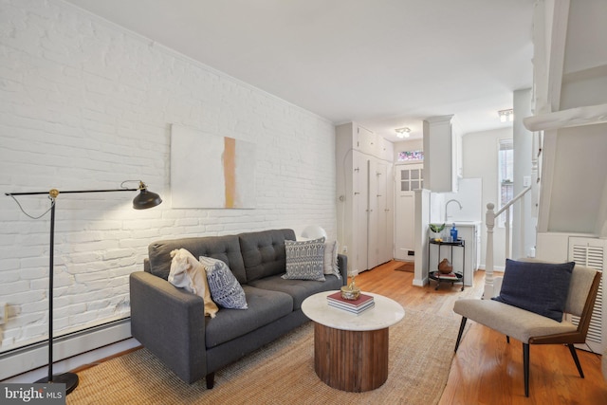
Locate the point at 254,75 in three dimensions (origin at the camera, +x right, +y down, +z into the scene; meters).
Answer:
(-0.52, -1.36, 3.07)

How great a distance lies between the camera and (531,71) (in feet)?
9.63

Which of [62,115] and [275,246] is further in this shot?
[275,246]

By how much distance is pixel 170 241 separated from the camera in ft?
7.72

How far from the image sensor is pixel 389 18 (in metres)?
2.16

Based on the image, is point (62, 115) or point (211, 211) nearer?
point (62, 115)

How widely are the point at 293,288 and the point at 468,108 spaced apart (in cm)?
355

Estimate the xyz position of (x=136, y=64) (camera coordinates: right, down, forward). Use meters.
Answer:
(-1.38, -1.13, 2.36)

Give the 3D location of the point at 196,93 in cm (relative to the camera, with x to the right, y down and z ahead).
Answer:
(-104, -107, 280)

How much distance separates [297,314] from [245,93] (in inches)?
95.8

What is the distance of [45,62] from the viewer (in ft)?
6.31

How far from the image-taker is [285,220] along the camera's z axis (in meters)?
3.82

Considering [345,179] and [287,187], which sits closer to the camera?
[287,187]

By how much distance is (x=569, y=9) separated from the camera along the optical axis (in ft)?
5.65

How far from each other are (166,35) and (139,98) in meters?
0.56

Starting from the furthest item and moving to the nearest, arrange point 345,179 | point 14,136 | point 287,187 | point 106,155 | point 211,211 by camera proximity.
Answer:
1. point 345,179
2. point 287,187
3. point 211,211
4. point 106,155
5. point 14,136

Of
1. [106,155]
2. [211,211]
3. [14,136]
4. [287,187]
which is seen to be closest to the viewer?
[14,136]

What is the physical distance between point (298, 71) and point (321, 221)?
7.32 feet

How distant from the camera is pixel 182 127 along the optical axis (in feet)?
8.70

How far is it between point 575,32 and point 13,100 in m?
3.56

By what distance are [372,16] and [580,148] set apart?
1900 millimetres

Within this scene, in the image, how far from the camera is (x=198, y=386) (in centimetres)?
183

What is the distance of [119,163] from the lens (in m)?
2.27
